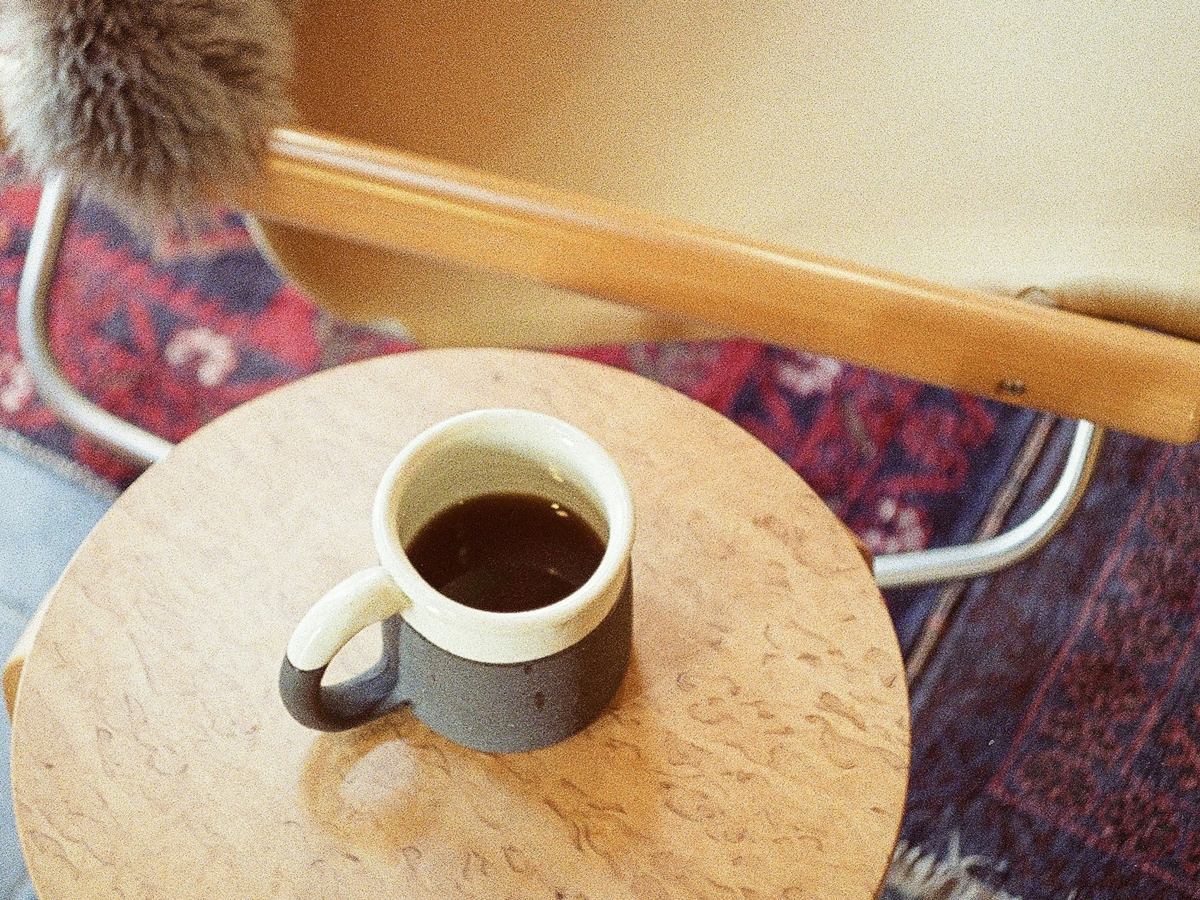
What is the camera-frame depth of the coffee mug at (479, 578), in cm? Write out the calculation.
Edges: (290, 638), (632, 636)
Real size across the view ≈ 14.8 cm
Size in pixels = √((632 - 290)² + (638 - 636)²) = 342 px
Focal length ≈ 1590 px
Depth = focal length × real size / size in pixels = 1590 × 14.8 / 342 = 68.8 cm
